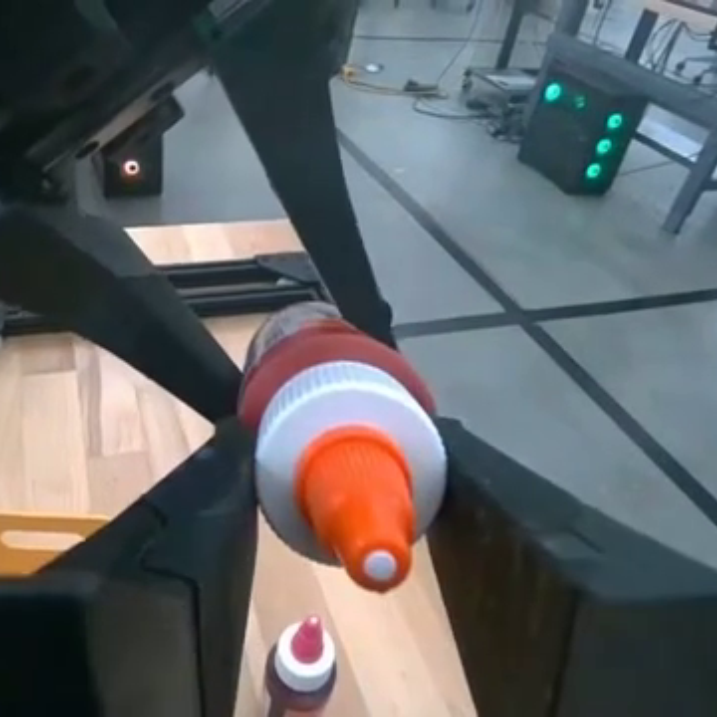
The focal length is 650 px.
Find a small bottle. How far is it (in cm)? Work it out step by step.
Location: (301, 656)
Edge pixels: (265, 667), (335, 667)
Apparent size = 335 - 265 = 70 px
Actual size ≈ 3.4 cm
Depth = focal length * actual size / apparent size = 650 * 3.4 / 70 = 31.6 cm
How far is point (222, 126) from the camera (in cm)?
358.9
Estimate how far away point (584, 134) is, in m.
3.268
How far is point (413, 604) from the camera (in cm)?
43.2
